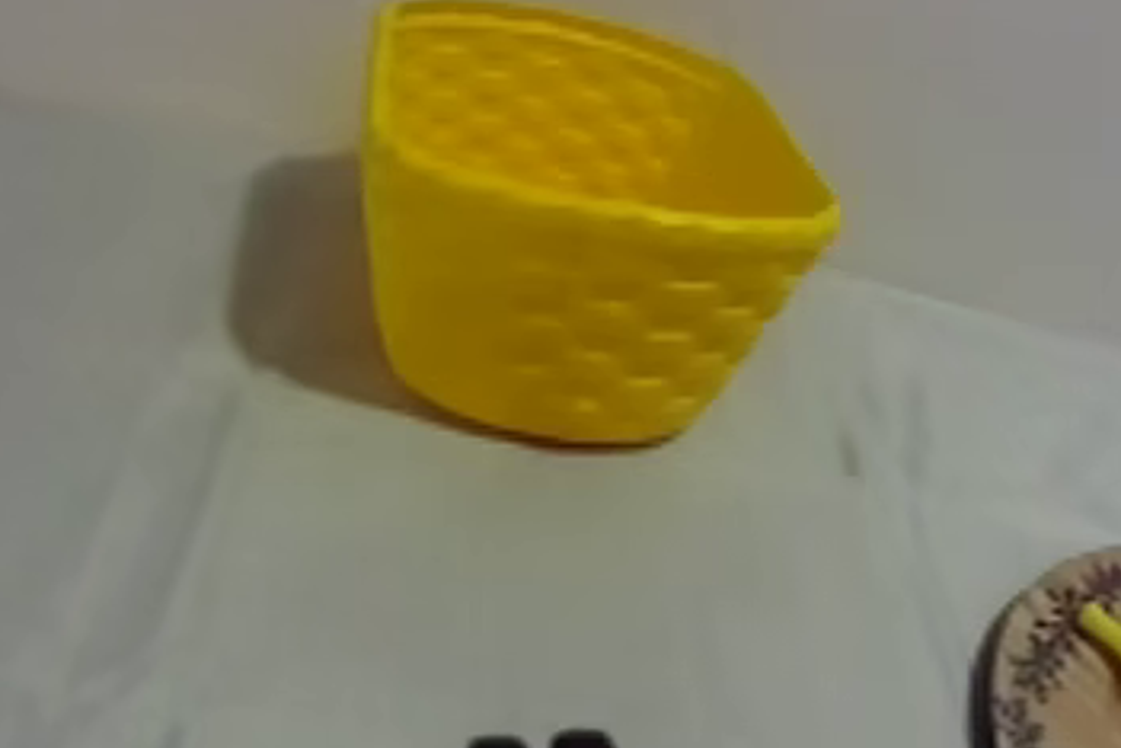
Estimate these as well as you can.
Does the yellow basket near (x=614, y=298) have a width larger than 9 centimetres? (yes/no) Yes.
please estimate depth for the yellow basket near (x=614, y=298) It's 44.2 centimetres away.
